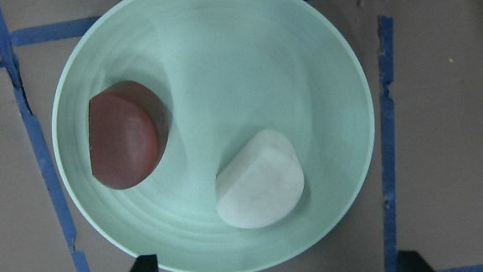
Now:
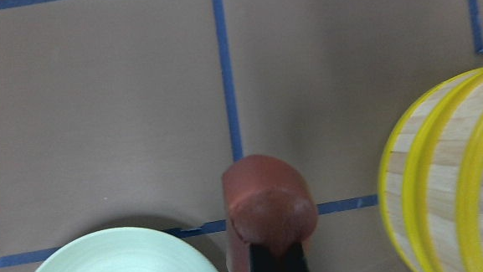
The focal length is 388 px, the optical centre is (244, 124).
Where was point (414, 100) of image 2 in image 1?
out of view
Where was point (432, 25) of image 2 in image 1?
out of view
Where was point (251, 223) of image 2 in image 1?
moved
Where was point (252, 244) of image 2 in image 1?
on the gripper
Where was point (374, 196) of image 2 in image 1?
out of view
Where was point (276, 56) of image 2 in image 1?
out of view
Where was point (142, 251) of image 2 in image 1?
[230, 21]
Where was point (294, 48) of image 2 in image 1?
out of view
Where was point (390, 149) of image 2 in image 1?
out of view
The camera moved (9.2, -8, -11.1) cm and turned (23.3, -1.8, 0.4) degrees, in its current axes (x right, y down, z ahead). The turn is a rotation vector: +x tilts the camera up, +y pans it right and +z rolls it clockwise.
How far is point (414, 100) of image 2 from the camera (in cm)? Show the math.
In image 1: out of view, so can't triangulate
Depth by eye ≈ 37.4 cm
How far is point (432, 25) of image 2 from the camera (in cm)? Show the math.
In image 1: out of view, so can't triangulate
Depth by eye ≈ 37.7 cm
